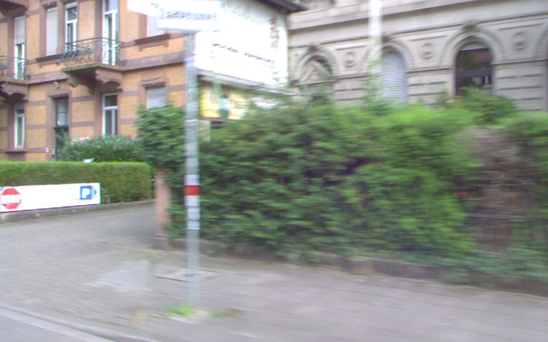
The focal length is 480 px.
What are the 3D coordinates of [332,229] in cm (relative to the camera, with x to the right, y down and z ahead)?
(77, 73, 616)

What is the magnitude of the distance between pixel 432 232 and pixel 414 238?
0.26m

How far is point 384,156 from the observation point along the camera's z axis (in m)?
5.62

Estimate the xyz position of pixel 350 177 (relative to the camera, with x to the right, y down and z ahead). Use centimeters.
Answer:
(99, 8, 610)

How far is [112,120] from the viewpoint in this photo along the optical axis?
63.3ft

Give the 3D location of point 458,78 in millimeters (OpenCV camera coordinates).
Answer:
(4567, -2203, 11286)

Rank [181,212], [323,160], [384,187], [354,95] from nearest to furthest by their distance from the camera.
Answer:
[384,187]
[323,160]
[181,212]
[354,95]

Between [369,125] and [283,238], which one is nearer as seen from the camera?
[369,125]

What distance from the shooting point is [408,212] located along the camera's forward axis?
5.59 m

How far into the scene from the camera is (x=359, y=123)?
6.05m

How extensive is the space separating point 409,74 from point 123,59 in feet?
37.2

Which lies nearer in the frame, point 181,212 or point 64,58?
point 181,212

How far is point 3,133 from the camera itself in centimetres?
2371

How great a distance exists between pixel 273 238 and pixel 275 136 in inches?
53.5

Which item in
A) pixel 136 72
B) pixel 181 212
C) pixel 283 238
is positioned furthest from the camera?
pixel 136 72

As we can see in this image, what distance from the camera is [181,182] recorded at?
25.7ft

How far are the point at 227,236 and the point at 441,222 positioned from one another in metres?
3.26

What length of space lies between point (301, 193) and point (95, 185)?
900 cm

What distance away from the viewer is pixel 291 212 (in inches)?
247

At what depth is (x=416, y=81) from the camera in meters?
11.6

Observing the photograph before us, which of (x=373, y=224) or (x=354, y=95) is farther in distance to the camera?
(x=354, y=95)

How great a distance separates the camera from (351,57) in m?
12.7

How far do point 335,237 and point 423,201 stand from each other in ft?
4.35
